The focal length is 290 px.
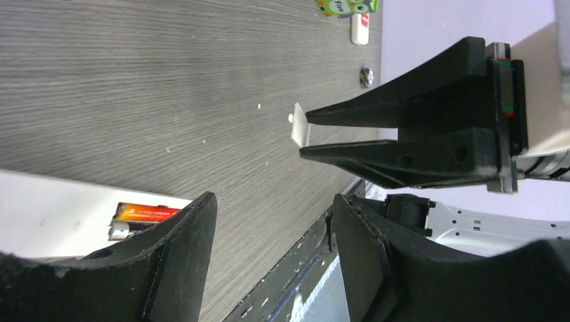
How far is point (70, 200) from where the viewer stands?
0.136m

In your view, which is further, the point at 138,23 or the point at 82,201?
the point at 138,23

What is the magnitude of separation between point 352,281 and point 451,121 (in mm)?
118

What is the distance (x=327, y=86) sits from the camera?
0.432 m

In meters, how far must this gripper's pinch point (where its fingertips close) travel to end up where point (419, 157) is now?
0.083

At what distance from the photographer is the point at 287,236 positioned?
0.370 m

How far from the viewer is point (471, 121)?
0.154 meters

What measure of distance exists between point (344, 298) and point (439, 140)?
548 millimetres

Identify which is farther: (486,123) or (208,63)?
(208,63)

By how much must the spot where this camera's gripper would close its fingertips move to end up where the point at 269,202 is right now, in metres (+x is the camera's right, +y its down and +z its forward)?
(-0.014, 0.028, 0.177)

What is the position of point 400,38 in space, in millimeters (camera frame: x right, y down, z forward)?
(277, -295, 687)

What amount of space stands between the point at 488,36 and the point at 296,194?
569mm

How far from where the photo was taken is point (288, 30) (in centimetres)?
32.3

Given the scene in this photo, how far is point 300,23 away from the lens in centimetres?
34.4

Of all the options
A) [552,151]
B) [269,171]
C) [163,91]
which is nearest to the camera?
[552,151]

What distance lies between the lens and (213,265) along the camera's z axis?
0.256m

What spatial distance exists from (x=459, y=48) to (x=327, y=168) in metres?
0.323

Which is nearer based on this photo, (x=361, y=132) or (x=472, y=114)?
(x=472, y=114)

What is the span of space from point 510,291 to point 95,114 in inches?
7.38

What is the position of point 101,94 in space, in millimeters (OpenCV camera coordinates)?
(-103, -38, 162)

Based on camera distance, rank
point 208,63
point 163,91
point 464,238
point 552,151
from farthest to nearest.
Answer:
point 464,238 → point 208,63 → point 163,91 → point 552,151

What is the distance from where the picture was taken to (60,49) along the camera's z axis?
14.3 cm

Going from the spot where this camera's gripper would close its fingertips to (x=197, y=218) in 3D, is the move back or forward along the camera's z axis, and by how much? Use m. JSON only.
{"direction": "back", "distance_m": 0.045}

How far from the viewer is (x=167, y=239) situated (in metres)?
0.084

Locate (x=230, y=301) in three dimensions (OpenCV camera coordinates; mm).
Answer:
(-53, 137, 283)

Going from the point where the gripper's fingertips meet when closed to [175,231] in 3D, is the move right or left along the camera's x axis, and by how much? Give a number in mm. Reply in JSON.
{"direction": "left", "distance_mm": 31}

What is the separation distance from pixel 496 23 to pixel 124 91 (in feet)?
2.388
